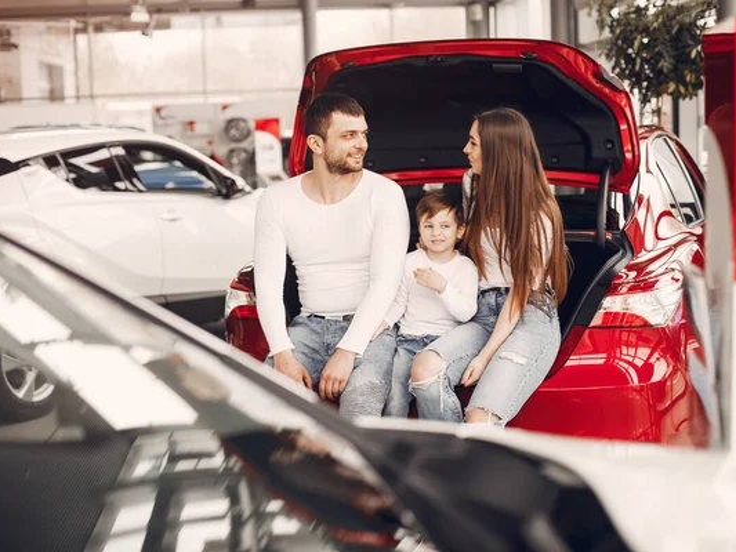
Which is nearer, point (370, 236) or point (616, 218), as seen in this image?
point (370, 236)

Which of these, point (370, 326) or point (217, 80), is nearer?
point (370, 326)

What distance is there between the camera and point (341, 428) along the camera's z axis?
3.89 feet

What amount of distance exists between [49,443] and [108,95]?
18.6m

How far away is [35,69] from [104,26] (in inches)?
56.9

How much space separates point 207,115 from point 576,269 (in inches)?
493

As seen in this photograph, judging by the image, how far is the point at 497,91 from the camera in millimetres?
3727

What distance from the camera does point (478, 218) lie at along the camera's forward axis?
3.17 metres

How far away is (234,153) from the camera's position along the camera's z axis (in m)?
15.4

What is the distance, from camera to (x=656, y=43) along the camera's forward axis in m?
8.86

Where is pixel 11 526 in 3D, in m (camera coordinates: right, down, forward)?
(-0.41, 0.29, 1.20)

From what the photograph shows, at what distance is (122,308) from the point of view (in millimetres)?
1175

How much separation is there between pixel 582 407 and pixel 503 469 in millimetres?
1634

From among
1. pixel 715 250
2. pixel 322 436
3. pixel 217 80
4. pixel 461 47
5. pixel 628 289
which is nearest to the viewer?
pixel 322 436

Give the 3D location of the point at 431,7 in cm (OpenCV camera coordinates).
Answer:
(118, -498, 1952)

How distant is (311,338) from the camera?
3.22 metres

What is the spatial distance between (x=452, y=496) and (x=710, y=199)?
1.21 meters

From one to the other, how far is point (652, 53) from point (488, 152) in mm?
6207

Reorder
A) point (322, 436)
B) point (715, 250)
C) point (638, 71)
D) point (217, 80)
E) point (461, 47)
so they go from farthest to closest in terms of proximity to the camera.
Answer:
point (217, 80) → point (638, 71) → point (461, 47) → point (715, 250) → point (322, 436)

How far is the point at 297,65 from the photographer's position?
1945 cm

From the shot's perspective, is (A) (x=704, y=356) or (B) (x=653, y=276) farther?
(B) (x=653, y=276)

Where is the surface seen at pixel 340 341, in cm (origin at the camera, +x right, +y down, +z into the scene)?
(-8, 19, 312)

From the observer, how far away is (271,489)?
1117mm
